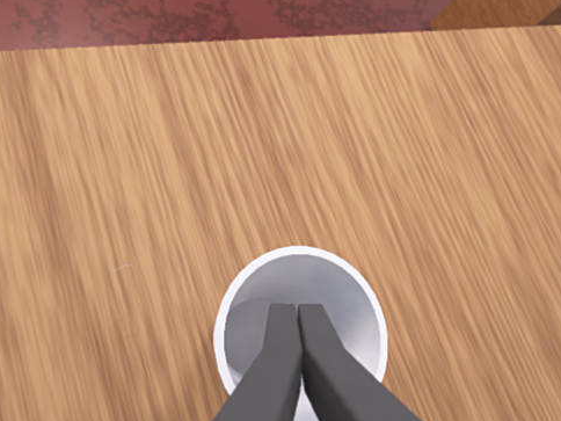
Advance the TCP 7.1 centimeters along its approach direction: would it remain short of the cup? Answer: No
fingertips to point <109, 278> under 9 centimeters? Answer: No
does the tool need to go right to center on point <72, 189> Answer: No
